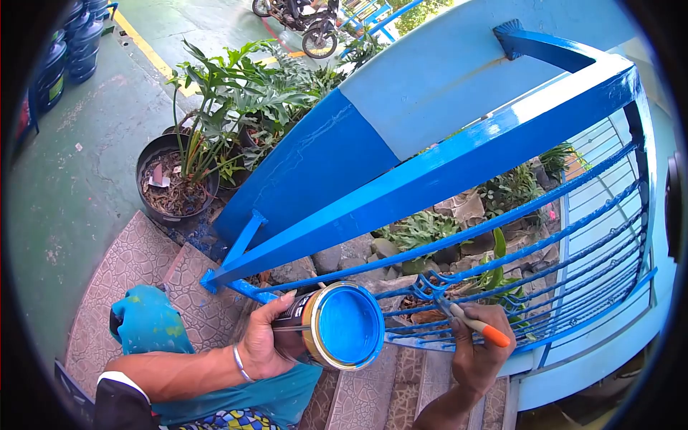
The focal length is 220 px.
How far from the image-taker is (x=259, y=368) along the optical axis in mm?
219

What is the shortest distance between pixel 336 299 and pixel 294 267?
2.400 feet

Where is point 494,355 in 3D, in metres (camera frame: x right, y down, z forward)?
(0.168, 0.167, 0.164)

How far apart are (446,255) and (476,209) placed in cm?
42.8

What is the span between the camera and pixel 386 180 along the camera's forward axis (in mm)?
216

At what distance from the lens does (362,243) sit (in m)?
1.443

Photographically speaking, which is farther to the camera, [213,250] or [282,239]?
[213,250]

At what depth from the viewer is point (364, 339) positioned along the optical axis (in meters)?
0.261

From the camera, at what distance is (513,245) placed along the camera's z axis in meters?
1.097

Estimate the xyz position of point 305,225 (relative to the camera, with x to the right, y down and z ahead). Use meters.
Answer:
(-0.055, 0.023, 0.292)

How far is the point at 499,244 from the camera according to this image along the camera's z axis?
27.41 inches

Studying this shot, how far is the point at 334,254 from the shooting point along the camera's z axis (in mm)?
1112

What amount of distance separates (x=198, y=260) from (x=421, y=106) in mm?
861

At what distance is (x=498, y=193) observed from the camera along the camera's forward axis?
53.43 inches

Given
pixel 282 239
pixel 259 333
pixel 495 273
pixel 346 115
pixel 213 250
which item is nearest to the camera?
pixel 259 333

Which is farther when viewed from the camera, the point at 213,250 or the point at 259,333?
the point at 213,250

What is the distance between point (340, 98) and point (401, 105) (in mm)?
127

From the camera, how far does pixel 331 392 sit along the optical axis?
1.792ft

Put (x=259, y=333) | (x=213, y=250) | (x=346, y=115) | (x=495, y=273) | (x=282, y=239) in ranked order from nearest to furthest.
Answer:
(x=259, y=333), (x=282, y=239), (x=346, y=115), (x=495, y=273), (x=213, y=250)

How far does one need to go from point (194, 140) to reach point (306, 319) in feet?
2.464

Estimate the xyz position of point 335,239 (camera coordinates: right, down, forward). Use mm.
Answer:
(-14, 38, 272)

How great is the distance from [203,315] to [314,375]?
0.446m
